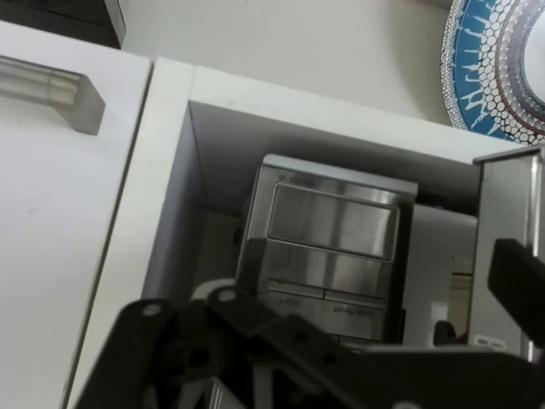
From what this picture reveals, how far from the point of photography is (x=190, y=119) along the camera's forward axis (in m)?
0.23

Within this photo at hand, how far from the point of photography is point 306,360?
0.08 metres

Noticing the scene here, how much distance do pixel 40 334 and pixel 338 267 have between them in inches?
5.47

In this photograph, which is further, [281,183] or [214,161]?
[214,161]

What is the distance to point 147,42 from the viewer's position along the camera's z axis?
598mm

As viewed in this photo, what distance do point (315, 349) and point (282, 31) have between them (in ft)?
2.03

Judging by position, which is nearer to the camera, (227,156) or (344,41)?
(227,156)

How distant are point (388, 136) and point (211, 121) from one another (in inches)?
3.75

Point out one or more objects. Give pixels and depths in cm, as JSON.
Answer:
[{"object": "control panel", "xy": [325, 270], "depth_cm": 21.4}, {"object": "raised niche", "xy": [330, 115], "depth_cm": 21.3}, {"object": "Start key", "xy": [296, 289], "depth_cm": 21.1}]

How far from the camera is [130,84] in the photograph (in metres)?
0.21

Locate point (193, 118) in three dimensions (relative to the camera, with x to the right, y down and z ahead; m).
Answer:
(-0.043, -0.047, 0.232)

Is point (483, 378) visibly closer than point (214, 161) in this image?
Yes

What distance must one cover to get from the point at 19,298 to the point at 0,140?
0.233ft

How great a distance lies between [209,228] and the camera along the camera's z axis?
568mm

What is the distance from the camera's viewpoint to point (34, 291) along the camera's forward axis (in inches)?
7.43

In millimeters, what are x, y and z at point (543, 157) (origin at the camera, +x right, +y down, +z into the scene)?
(120, -21, 177)

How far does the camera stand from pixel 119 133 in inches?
7.99

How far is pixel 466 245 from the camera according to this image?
0.851ft
